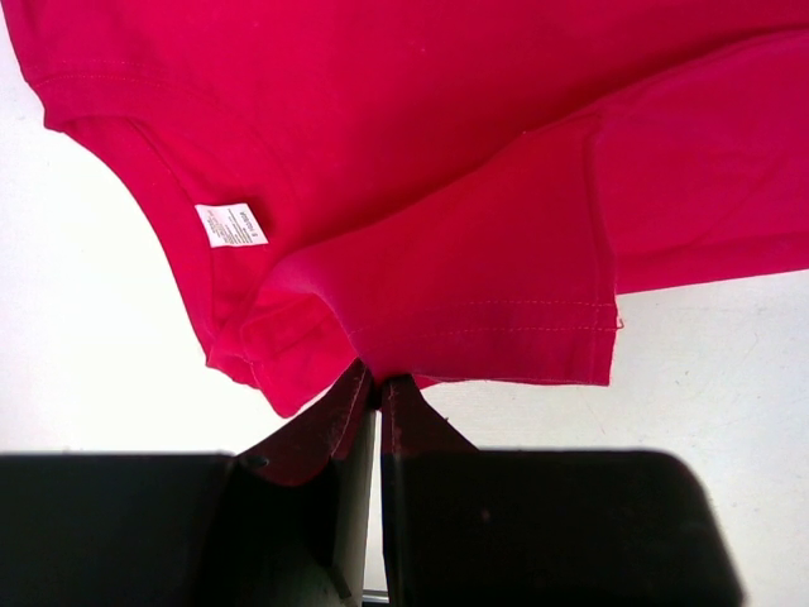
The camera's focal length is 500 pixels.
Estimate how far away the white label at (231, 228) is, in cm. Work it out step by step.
Actual size ≈ 2.4 cm
Opposite edges: (230, 205), (232, 247)
Size in the image = √((232 − 230)² + (247 − 205)²) = 42 px
Distance from the camera = focal length × actual size ÷ size in the image = 500 × 2.4 ÷ 42 = 28.6 cm
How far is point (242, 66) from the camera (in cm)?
22.5
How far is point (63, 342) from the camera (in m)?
0.327
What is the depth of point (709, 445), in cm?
33.1
